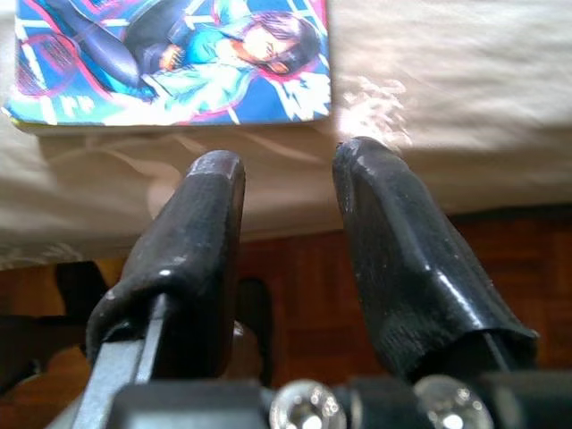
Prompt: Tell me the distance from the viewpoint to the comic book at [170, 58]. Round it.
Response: ~26 cm

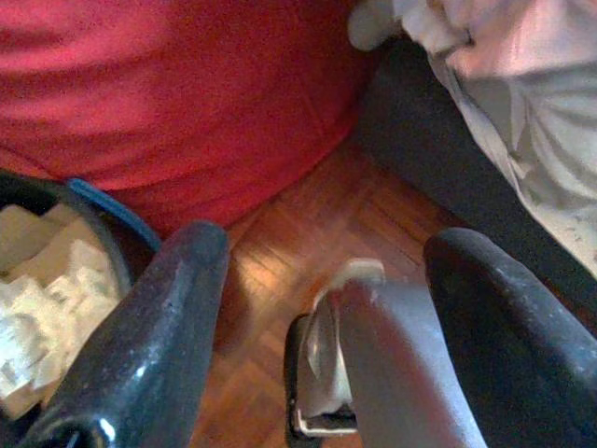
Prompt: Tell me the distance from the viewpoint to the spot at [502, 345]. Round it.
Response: ~7 cm

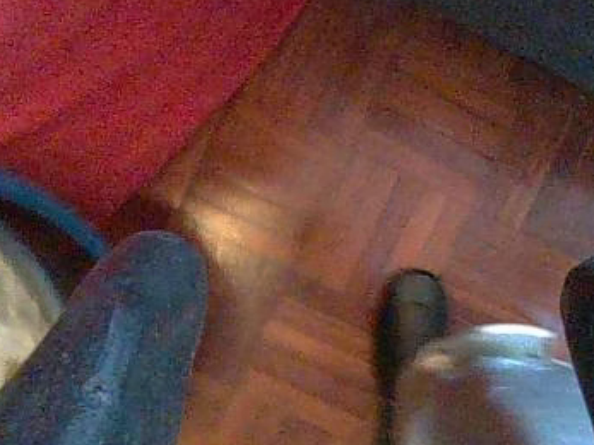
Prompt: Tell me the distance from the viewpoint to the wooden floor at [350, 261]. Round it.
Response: ~65 cm

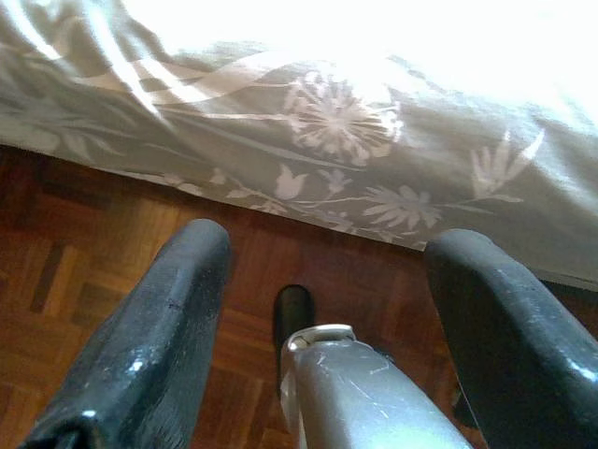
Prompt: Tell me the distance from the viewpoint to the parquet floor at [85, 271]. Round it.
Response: ~68 cm

